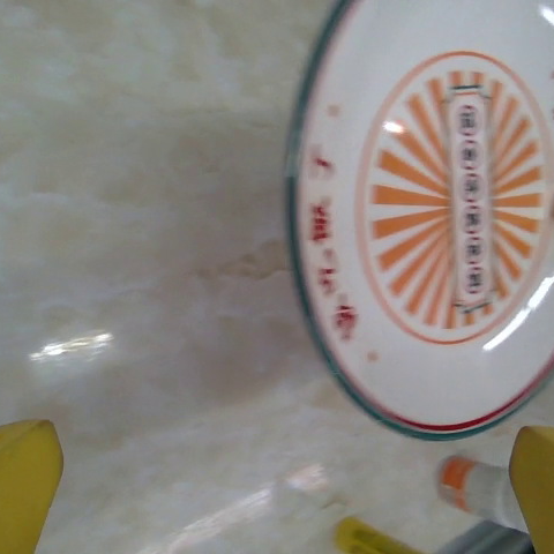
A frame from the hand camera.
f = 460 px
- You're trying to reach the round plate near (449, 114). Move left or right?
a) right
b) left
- a)
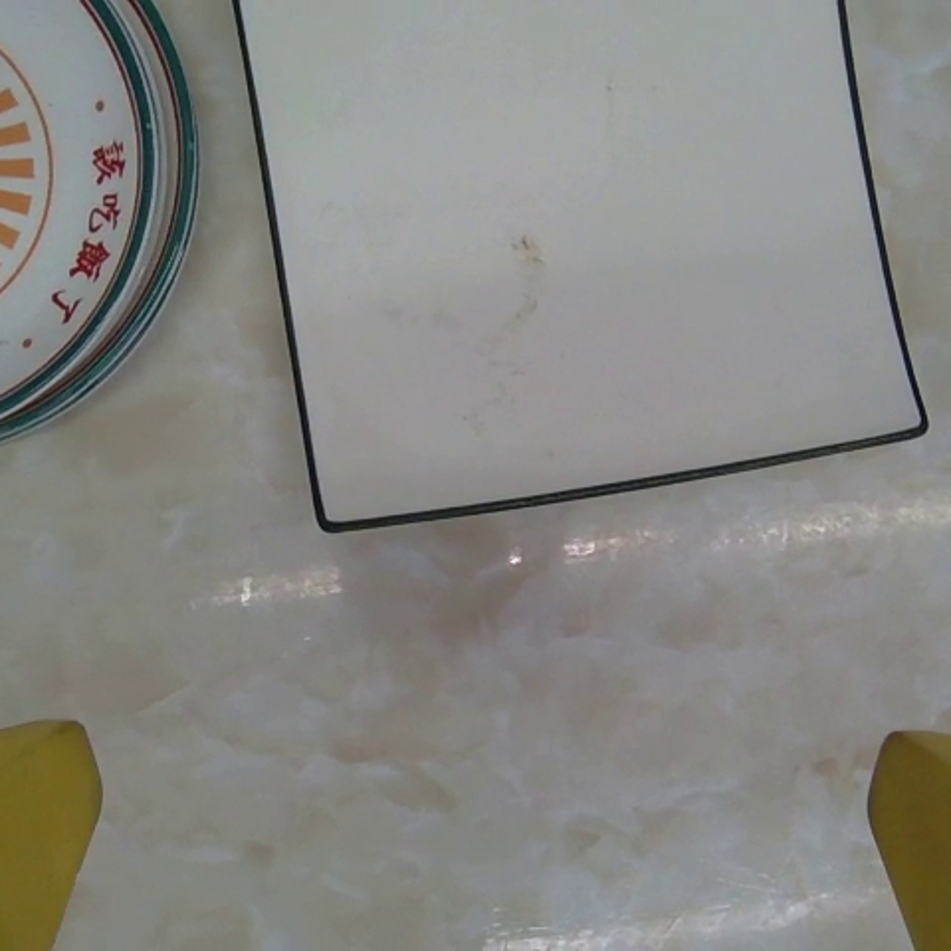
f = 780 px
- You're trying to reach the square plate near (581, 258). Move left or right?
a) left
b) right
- b)
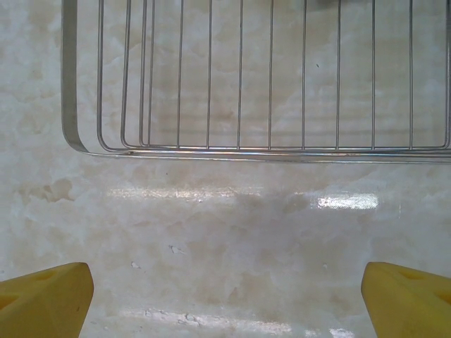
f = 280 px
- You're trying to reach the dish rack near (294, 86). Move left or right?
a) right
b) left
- a)
